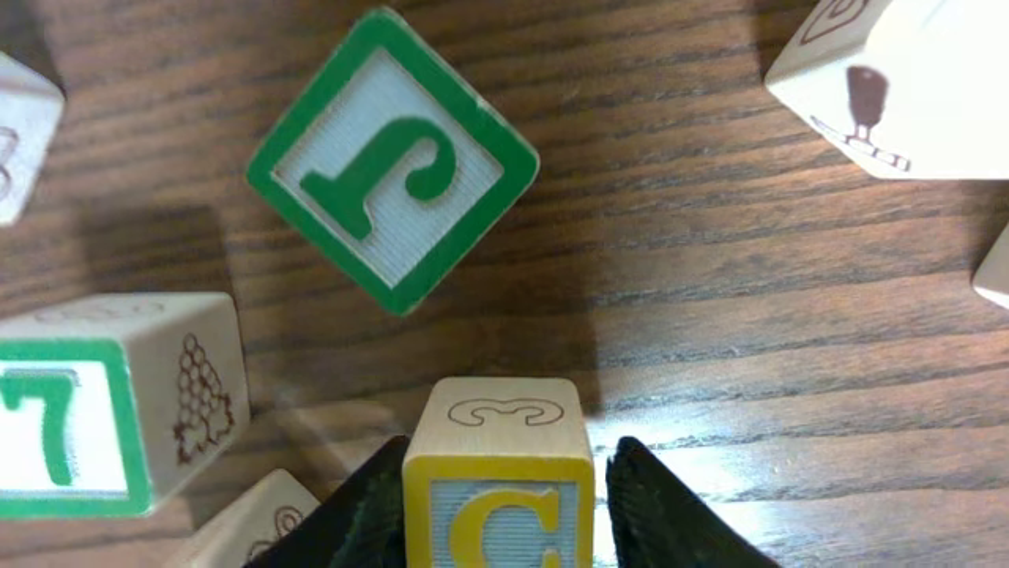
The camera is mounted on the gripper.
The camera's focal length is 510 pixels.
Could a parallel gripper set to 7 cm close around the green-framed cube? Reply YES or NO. YES
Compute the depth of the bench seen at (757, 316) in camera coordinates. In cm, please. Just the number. 10.2
